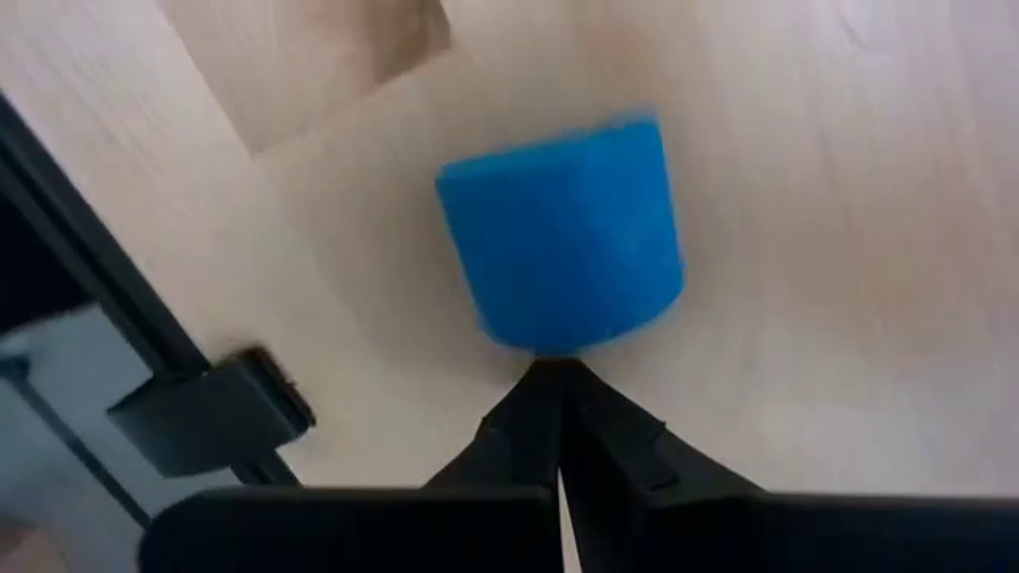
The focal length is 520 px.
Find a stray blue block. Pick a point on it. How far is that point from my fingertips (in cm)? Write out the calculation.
Where the fingertips would meet: pixel (562, 376), depth ≈ 10.9 cm
Stray blue block: pixel (558, 206), depth ≈ 8.0 cm
Ahead = object depth - fingertip depth = 8.0 - 10.9 = -2.9 cm
Right of the fingertips ≈ -0.3 cm
Down from the fingertips ≈ -3.1 cm
Total distance = √(ahead² + right² + down²) = √((-2.9)² + (-0.3)² + (-3.1)²) = 4.3 cm
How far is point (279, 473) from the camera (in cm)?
13.6
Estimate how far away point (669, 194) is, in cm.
8.7
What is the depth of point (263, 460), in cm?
13.3
